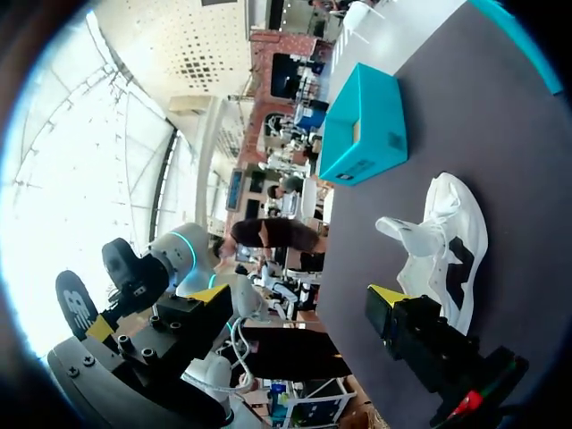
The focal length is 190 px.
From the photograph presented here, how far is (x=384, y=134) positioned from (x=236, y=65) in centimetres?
683.4

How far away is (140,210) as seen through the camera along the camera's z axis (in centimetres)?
527.3

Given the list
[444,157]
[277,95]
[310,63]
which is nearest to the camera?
[444,157]

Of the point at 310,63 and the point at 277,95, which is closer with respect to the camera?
the point at 310,63

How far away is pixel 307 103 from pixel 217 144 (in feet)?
13.552

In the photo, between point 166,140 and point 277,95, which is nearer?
point 277,95

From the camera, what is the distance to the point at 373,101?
382mm

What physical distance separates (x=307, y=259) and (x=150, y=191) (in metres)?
7.080

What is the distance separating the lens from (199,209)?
6.802 metres

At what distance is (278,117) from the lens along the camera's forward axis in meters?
5.656

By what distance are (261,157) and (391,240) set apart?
6.465 metres

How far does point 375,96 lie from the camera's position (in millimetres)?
385

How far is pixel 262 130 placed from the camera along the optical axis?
6.034 metres

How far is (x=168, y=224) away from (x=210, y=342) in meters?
8.408

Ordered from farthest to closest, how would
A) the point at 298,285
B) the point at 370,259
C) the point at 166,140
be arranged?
the point at 166,140 > the point at 298,285 > the point at 370,259

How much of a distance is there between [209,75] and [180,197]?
498.4cm

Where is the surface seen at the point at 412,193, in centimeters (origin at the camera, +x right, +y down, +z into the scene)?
(26.0, -6.0, 37.4)

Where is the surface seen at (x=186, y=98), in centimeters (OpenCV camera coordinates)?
(-453.0, -485.1, 537.5)

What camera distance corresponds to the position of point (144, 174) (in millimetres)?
5251

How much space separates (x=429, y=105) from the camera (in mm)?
297

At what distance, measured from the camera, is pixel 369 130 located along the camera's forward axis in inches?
14.76

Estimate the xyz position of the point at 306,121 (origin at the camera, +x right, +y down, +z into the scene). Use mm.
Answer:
(170, -2468, 4259)

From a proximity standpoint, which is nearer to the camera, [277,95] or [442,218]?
[442,218]
